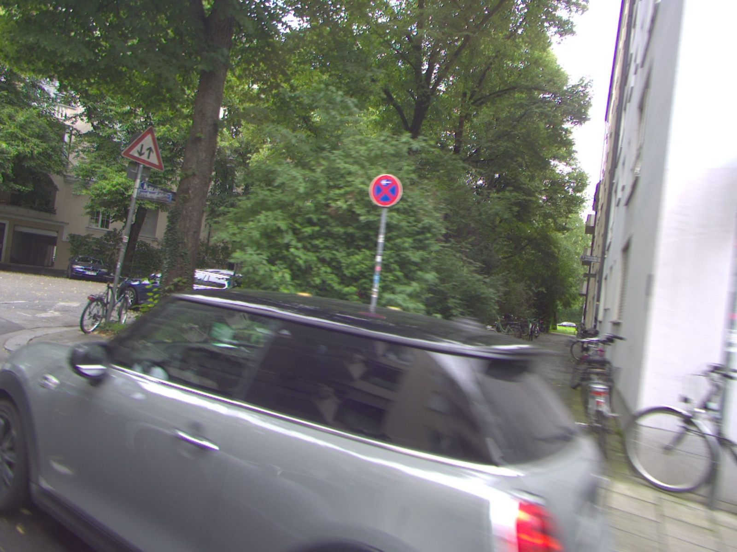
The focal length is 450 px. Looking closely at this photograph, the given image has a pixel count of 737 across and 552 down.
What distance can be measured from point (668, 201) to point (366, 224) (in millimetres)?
3606

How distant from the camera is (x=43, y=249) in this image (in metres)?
42.4

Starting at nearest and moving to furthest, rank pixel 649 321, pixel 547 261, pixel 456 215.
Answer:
pixel 649 321
pixel 456 215
pixel 547 261

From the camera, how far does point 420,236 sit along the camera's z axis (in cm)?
730

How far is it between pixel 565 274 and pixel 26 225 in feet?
144

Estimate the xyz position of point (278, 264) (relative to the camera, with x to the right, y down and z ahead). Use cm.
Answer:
(-132, -16, 680)

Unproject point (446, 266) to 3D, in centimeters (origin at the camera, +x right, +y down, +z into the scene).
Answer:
(197, -23, 1145)

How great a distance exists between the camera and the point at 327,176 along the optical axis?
22.1 feet

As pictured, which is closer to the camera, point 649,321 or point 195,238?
point 649,321

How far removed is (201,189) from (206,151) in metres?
0.76

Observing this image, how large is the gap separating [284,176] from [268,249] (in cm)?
137

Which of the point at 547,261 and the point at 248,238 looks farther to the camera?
the point at 547,261

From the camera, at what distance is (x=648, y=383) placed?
13.8 feet

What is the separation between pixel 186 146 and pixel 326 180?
4103 mm

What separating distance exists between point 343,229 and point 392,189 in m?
0.91

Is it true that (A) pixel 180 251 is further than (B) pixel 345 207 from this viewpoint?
Yes

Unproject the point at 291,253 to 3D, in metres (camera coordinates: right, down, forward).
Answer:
(-1.09, -0.30, 6.51)

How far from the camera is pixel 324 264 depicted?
21.4 feet

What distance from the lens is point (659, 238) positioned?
4.40 meters

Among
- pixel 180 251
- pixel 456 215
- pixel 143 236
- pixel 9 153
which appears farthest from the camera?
pixel 143 236

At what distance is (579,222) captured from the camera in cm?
5065

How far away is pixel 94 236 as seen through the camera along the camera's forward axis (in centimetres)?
3434

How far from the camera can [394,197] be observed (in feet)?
20.0
